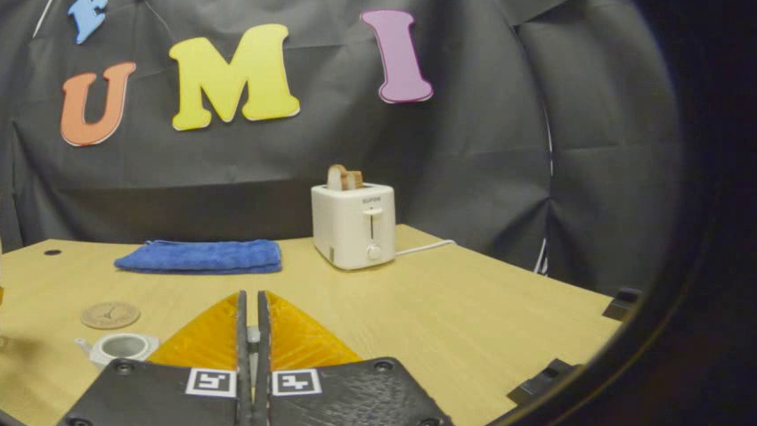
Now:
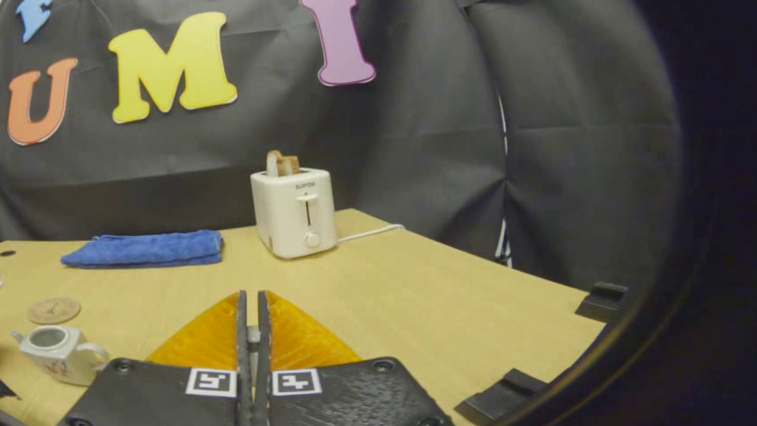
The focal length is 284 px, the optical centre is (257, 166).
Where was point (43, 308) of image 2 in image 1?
[98, 312]
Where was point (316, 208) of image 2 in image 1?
[380, 223]
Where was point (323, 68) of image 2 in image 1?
[384, 85]
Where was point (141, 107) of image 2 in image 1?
[202, 115]
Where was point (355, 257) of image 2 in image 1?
[412, 270]
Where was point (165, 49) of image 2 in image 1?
[227, 59]
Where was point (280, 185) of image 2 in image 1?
[346, 199]
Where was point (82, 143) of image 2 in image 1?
[139, 147]
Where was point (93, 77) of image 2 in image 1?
[153, 82]
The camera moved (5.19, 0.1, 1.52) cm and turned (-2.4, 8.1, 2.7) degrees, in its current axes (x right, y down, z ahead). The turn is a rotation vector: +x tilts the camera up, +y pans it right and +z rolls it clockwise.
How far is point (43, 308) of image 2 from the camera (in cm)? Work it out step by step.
Same point in image 1: (98, 312)
Lens distortion: too large to triangulate
Depth by eye ≈ 28.2 cm
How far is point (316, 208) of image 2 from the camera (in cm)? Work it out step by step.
Same point in image 1: (380, 223)
Lens distortion: too large to triangulate
Depth by eye ≈ 47.8 cm
